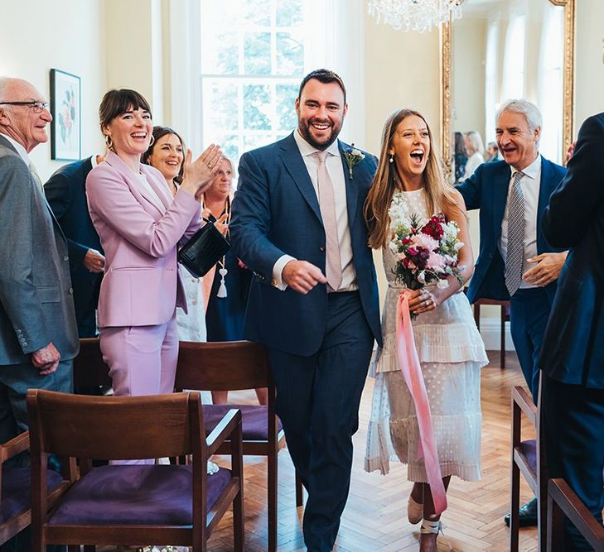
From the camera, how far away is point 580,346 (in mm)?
2367

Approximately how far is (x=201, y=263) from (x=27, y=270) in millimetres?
670

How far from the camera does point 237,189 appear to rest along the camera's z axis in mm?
3115

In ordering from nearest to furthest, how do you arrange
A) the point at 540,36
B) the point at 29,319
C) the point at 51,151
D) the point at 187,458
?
the point at 29,319
the point at 187,458
the point at 51,151
the point at 540,36

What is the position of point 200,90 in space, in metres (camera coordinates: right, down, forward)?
(-0.98, -1.80, 7.58)

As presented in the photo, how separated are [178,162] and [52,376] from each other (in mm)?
2084

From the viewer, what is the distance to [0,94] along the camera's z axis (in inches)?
115

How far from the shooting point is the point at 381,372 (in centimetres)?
327

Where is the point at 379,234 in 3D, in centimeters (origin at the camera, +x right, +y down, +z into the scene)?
(30, -16, 309)

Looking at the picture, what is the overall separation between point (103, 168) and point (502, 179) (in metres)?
1.92

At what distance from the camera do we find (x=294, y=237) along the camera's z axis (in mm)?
3049

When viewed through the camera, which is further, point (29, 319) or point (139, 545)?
point (29, 319)

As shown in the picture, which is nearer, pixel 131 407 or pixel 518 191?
pixel 131 407

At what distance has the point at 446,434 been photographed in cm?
320

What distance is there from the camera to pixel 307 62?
759 cm

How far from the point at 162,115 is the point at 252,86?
954 mm

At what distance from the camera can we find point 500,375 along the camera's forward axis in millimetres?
6621

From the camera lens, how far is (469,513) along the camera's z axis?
12.2 ft

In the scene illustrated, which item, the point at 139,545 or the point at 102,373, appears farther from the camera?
the point at 102,373

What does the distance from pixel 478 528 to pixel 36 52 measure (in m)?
4.19

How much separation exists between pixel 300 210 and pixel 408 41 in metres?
4.77

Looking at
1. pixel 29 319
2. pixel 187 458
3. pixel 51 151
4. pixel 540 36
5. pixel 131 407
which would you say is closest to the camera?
pixel 131 407

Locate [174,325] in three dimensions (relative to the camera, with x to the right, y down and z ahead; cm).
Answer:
(-51, 20, 314)
